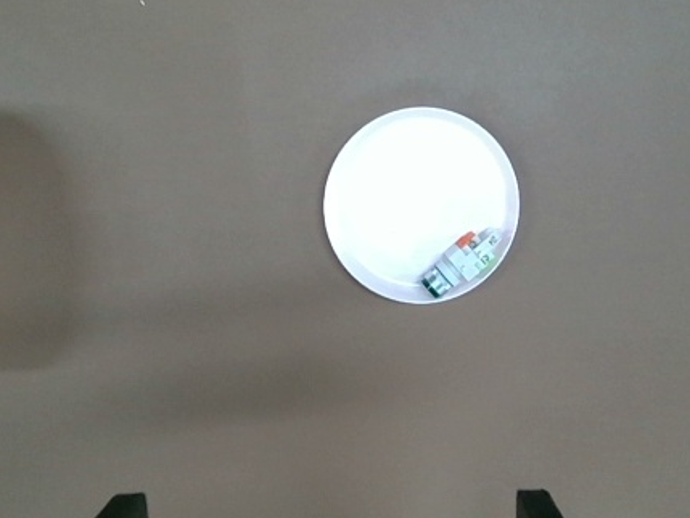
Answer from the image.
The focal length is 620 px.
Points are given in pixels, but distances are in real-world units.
Query: How far is it from the point at (x=193, y=177) over to the point at (x=28, y=390)? Round it.
Result: 11 inches
Query: At what distance from the camera does the point at (x=193, y=177) appear? Round it.
Result: 24 inches
Query: Looking at this photo, what's the depth of the point at (x=267, y=481)? Round it.
Result: 26 inches
Query: The point at (x=28, y=390): less than 54 inches from camera?
Result: Yes
Query: Camera-to-point at (x=163, y=87) range? Round it.
Result: 24 inches
Query: Distance of the point at (x=381, y=515) from camera < 10 inches?
Result: No
Query: How far off is the point at (x=61, y=332) from whoever took this picture? Round it.
Result: 25 inches
